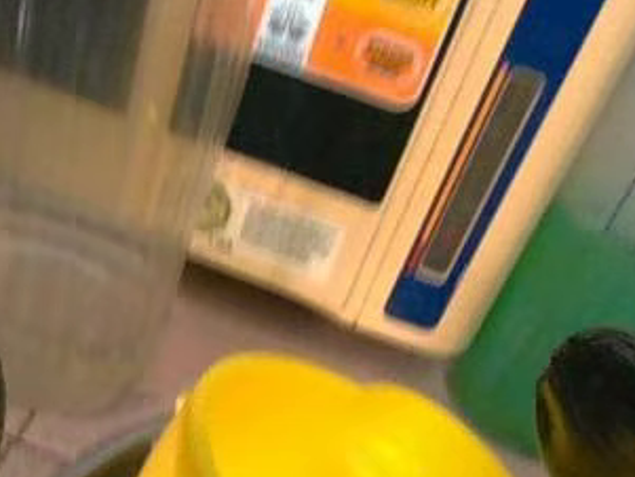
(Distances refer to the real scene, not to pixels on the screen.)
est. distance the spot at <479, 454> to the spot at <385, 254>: 0.09 metres
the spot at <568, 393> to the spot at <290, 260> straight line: 0.19 metres
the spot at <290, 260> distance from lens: 0.29 metres
